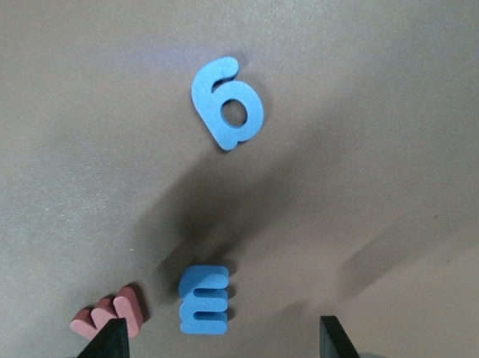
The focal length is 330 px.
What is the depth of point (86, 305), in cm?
16.8
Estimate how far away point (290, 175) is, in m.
0.146
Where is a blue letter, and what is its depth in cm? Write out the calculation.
Pixel: (209, 101)
Edges: (204, 65), (249, 138)
Size in the image = √((249 − 204)² + (138 − 65)²) = 86 px
Real size ≈ 3.2 cm
Depth = focal length × real size ÷ size in the image = 330 × 3.2 ÷ 86 = 12.3 cm
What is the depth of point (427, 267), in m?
0.163
